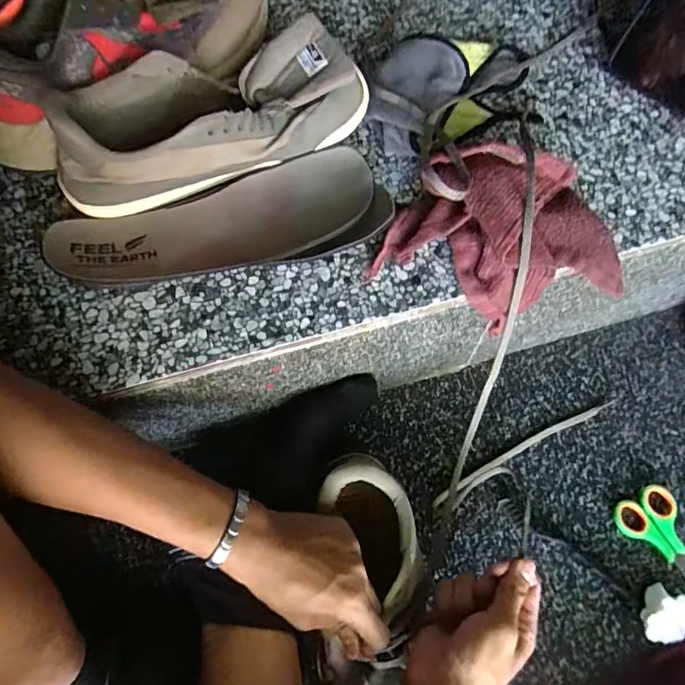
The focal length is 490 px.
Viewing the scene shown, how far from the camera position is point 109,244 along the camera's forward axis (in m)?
0.421

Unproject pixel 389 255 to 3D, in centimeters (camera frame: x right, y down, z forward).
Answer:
(4.0, -7.5, 41.7)

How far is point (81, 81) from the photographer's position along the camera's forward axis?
407mm

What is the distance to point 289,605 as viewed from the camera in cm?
37.4

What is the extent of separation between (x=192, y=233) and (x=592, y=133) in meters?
0.389

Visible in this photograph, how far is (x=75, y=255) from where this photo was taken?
40.7cm

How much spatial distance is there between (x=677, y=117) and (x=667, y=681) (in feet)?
1.694

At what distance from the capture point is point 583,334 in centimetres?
57.6

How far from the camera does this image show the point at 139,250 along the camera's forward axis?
0.421 meters

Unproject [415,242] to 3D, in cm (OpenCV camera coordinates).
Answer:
(6.2, -8.4, 41.2)

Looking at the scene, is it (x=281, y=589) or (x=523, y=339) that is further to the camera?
(x=523, y=339)

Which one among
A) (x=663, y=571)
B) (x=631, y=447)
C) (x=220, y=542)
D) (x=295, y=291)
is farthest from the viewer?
(x=631, y=447)

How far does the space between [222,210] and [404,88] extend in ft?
0.663

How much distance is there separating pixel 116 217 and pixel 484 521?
0.456 meters

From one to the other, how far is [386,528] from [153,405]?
0.859 ft

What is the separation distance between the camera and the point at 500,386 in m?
0.552

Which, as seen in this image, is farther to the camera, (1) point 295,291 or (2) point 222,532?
(1) point 295,291

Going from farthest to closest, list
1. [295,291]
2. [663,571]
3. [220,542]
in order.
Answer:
1. [663,571]
2. [295,291]
3. [220,542]

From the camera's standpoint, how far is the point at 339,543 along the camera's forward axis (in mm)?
396

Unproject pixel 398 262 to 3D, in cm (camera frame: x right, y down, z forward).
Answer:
(4.8, -6.8, 41.6)

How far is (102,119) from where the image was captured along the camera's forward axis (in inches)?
16.53

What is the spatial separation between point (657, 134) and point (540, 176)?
0.480ft
